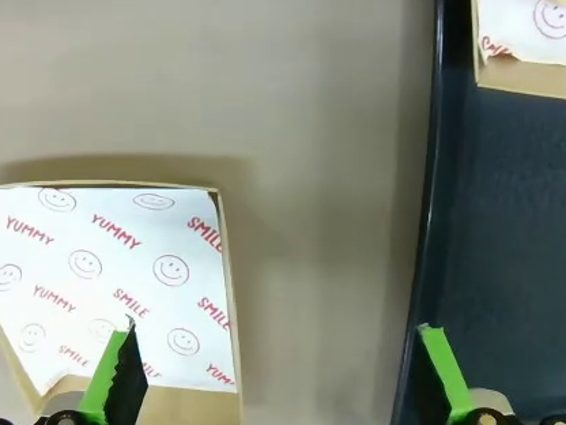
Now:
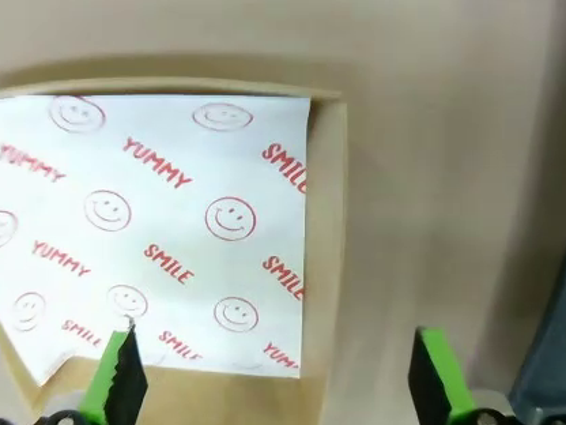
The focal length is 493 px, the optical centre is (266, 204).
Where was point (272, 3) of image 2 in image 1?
[185, 119]
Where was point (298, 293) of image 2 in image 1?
[225, 325]
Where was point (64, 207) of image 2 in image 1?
[54, 262]
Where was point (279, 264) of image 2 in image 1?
[209, 304]
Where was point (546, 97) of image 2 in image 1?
[400, 172]
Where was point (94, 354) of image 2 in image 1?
[84, 372]
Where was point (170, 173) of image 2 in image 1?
[126, 238]
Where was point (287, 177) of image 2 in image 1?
[207, 240]
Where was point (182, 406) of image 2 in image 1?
[147, 412]
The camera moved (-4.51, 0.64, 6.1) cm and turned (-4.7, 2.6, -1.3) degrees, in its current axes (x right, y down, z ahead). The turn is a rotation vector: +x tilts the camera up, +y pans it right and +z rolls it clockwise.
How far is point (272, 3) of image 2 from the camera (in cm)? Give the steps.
In image 1: (185, 119)
Lens distortion: too large to triangulate
Estimated depth ≈ 14.1 cm
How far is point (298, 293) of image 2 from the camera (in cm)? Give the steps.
In image 1: (225, 325)
Lens distortion: small
Without the rotation = (225, 325) rotated by (4.7, -2.6, 1.3) degrees = (201, 282)
Parallax in x = 201 - 298 = -97 px
Pixels from centre = 201 - 266 = -65 px
Depth = (focal length × move right - pixels from centre × move ahead) / parallax = (493 × (-4.51) - (-65) × 6.1) / (-97) = (-2223.43 - (-396.5)) / (-97) = -1826.93 / (-97) = 18.8 cm
